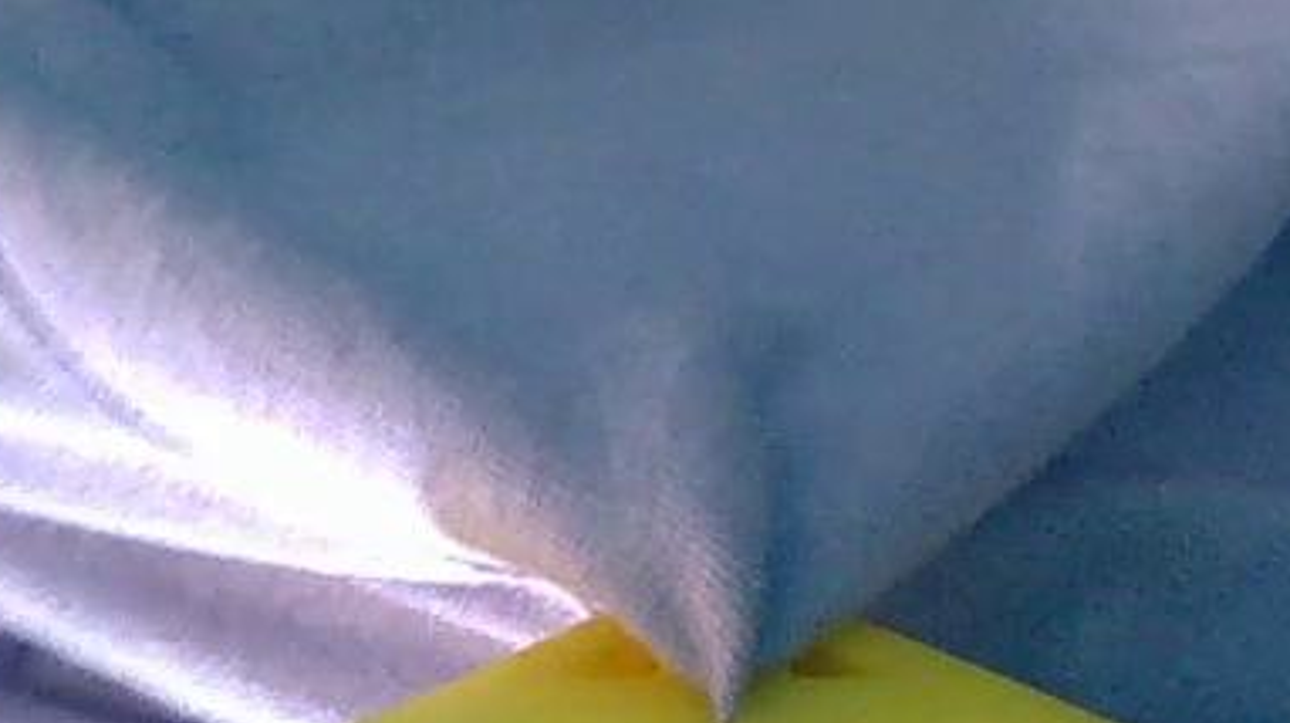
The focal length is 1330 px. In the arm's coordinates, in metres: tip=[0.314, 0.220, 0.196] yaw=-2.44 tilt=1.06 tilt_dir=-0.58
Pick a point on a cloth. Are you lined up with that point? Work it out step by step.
Cloth: at (325, 393)
Going straight down, the gripper lands at: (730, 660)
Offset right in the picture ≈ -0.015 m
Offset up in the picture ≈ 0.012 m
Picture right, in the arm's axes = (cos(yaw), sin(yaw)) = (cos(-2.44), sin(-2.44)) = (-0.764, -0.645)
Picture up, in the arm's axes = (-sin(yaw), cos(yaw)) = (0.645, -0.764)
Move = offset right × picture right + offset up × picture up = -0.015 × (-0.764, -0.645) + 0.012 × (0.645, -0.764) = (0.019, 0.001) m
Goal = tip + move = (0.314, 0.220) + (0.019, 0.001) = (0.333, 0.221) m
Distance to move = √(0.019² + 0.001²) = 0.019 m
Lined up (within 0.02 m)? 0.019 < 0.02, so yes
